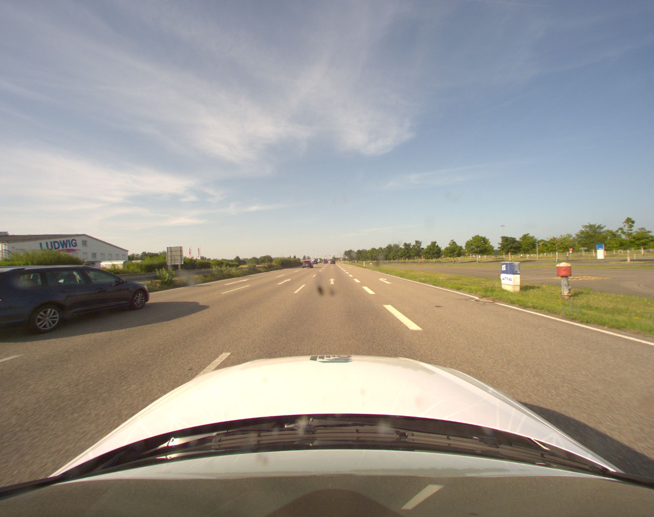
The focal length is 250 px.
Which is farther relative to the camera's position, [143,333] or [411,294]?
[411,294]

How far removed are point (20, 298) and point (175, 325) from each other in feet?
9.30

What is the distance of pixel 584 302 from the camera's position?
27.7 ft

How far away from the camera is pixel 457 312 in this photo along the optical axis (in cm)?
732

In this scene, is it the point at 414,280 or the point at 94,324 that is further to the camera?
the point at 414,280

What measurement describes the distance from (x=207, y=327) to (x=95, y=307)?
11.3ft

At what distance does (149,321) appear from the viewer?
260 inches

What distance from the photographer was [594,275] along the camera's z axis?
23490mm

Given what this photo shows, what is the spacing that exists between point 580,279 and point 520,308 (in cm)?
2155

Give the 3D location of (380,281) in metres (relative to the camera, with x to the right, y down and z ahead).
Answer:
(3.73, 1.59, 17.63)

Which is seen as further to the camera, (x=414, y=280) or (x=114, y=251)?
(x=114, y=251)

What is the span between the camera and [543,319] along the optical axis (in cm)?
628

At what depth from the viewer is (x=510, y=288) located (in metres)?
11.2

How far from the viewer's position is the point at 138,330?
18.8 ft

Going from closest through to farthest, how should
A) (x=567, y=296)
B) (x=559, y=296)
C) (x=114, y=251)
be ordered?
1. (x=567, y=296)
2. (x=559, y=296)
3. (x=114, y=251)

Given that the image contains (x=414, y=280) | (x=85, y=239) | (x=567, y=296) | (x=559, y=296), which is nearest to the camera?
(x=567, y=296)

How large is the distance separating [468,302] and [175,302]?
10646 mm

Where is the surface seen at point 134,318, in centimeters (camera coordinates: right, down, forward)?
(-533, 164, 705)

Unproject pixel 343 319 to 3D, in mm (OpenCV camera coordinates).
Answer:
(432, 1543, 6555)

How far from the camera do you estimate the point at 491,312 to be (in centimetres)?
716

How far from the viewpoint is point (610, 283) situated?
732 inches

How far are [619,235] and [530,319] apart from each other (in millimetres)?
47406

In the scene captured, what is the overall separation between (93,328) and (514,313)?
421 inches
